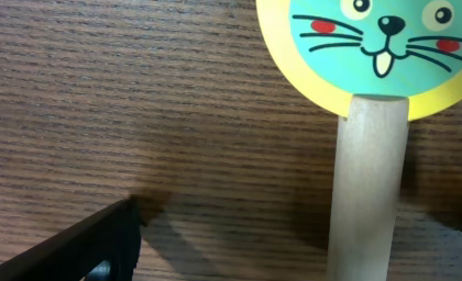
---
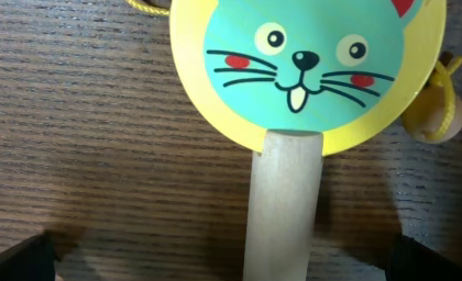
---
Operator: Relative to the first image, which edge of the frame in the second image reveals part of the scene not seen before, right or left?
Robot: right
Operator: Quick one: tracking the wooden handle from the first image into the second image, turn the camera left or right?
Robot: left
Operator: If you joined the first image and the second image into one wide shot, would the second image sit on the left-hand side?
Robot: no
